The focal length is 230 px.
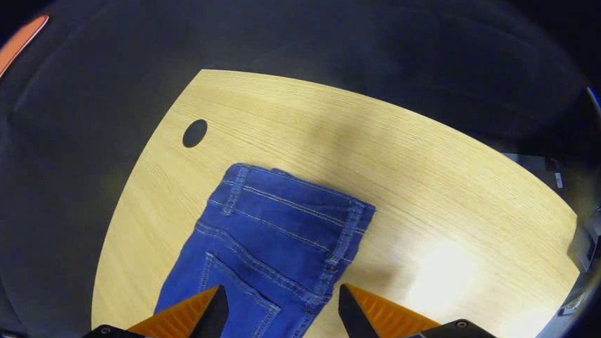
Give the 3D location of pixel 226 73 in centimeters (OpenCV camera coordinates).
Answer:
(-13.3, -21.1, 37.7)

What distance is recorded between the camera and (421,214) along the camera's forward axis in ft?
0.59

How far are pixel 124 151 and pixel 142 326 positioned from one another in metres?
0.41

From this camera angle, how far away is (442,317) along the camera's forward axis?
0.423ft

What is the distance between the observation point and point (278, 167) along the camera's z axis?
9.82 inches

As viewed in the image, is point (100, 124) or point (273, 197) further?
point (100, 124)

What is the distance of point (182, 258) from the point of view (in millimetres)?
230

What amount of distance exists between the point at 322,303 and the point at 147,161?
40.3cm

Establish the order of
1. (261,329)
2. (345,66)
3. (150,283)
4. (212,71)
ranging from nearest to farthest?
(261,329) < (150,283) < (212,71) < (345,66)

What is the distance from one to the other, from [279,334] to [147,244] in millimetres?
264

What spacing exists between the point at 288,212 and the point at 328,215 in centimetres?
3.9

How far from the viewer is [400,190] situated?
19.6cm

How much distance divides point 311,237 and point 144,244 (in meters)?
0.29

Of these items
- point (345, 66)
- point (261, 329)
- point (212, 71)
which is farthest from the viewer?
point (345, 66)

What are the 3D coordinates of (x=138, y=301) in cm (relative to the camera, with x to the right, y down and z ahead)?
(-27.6, 25.0, 24.6)

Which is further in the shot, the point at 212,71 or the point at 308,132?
the point at 212,71

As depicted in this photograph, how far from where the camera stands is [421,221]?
17.7cm

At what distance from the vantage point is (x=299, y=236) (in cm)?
19.7

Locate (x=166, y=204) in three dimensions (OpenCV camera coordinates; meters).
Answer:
(-0.204, 0.057, 0.296)

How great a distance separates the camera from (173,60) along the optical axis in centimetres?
33.9

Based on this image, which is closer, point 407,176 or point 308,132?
point 407,176

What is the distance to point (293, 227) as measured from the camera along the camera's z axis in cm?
20.2

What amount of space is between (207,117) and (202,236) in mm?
217
